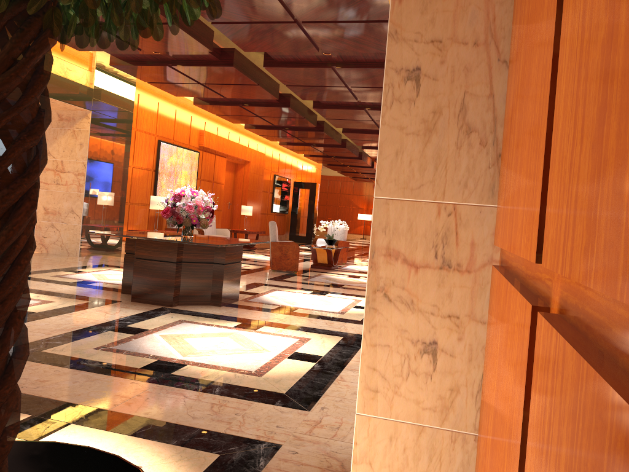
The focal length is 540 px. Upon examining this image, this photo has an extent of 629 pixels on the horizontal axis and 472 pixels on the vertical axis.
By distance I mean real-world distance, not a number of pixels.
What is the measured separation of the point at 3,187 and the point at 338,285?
345 inches

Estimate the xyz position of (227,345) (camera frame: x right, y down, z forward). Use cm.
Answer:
(-72, 109, 451)

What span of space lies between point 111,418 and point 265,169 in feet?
55.9

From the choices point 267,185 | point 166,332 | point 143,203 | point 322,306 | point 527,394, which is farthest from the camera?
point 267,185

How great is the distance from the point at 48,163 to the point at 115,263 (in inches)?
102

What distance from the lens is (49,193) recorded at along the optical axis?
10383 mm

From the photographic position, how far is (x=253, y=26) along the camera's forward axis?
6.36 meters

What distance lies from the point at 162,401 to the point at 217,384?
0.46 m

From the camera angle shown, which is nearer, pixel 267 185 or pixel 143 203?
pixel 143 203

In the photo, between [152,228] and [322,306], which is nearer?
[322,306]

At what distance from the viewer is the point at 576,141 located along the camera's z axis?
1.53 ft

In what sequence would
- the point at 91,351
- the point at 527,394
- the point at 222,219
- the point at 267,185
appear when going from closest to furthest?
the point at 527,394 < the point at 91,351 < the point at 222,219 < the point at 267,185

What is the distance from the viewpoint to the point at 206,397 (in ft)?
10.6

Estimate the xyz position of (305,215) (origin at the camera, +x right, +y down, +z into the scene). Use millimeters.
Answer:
(-414, 55, 25278)

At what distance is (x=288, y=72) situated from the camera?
8.29 meters

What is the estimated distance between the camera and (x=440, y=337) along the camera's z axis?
1.45 m

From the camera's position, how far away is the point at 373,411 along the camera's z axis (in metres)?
1.49

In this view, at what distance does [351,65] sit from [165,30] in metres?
2.59

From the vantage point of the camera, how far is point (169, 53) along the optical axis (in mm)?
8175

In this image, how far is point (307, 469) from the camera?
2424mm

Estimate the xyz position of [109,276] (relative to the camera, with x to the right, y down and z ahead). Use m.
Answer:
(-3.01, 0.91, 7.98)

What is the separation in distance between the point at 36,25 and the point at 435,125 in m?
1.10

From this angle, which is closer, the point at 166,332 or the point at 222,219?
the point at 166,332
